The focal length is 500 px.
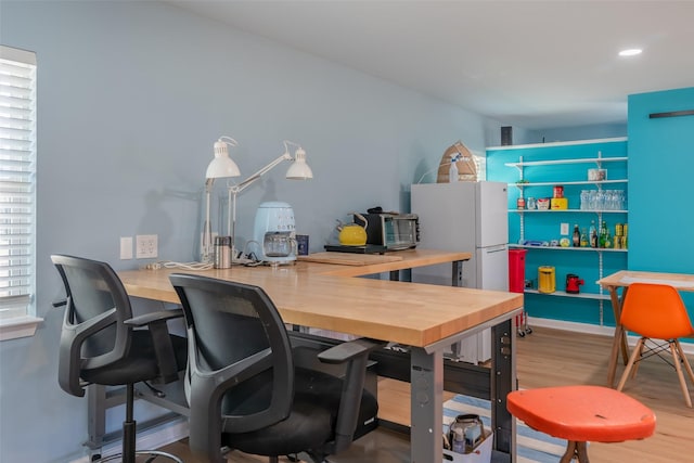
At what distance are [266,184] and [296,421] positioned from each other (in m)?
2.15

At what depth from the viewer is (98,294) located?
6.03 feet

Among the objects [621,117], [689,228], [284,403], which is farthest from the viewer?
[621,117]

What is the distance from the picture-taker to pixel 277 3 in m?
2.76

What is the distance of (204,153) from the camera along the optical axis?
2914 mm

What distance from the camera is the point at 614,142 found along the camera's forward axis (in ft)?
16.9

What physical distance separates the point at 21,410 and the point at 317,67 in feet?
9.14

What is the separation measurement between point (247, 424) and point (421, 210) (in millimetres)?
3353

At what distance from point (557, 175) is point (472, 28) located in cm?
300

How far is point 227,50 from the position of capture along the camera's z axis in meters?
3.05

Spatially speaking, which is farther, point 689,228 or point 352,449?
point 689,228

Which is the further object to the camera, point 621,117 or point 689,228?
point 621,117

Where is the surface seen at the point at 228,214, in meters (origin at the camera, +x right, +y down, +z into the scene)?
(-0.72, -0.10, 3.01)

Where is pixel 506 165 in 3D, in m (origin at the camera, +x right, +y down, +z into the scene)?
(1.89, -0.78, 5.89)

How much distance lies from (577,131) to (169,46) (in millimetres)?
5972

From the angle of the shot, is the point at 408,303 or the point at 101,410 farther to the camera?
the point at 101,410

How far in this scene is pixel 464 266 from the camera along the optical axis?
4188 millimetres

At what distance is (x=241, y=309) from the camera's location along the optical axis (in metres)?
1.29

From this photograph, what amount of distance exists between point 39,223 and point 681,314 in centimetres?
364

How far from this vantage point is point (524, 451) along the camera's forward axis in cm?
271

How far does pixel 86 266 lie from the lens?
1772 mm

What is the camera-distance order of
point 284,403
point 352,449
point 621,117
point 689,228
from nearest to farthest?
point 284,403 < point 352,449 < point 689,228 < point 621,117

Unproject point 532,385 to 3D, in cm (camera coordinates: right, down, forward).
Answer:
(136, 113, 364)
